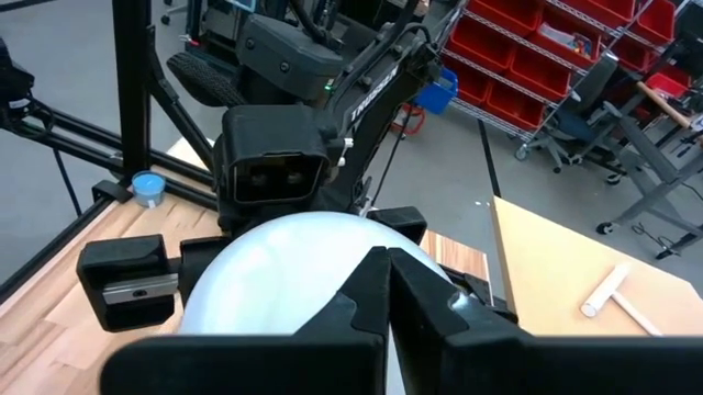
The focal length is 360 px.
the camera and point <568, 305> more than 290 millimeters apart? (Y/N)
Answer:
Y
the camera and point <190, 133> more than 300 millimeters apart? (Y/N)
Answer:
Y
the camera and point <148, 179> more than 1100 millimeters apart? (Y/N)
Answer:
N
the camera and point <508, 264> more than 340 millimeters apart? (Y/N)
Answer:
Y
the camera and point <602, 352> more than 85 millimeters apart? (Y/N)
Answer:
N
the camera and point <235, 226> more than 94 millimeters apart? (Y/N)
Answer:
Y
